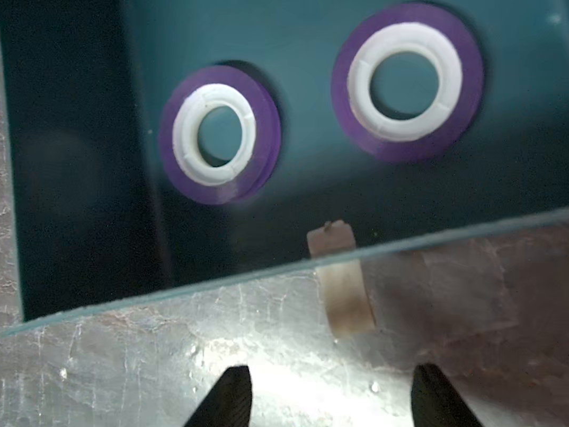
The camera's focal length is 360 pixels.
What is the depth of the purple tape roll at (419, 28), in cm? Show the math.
Physical span ≈ 5.5 cm
Edges: (344, 43), (471, 120)
Apparent span = sqrt((471 - 344)^2 + (120 - 43)^2) = 149 px
Distance = focal length * physical span / apparent span = 360 * 5.5 / 149 = 13.3 cm
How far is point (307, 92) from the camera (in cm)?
14.9
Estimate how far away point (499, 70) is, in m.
0.128
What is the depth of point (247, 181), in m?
0.148
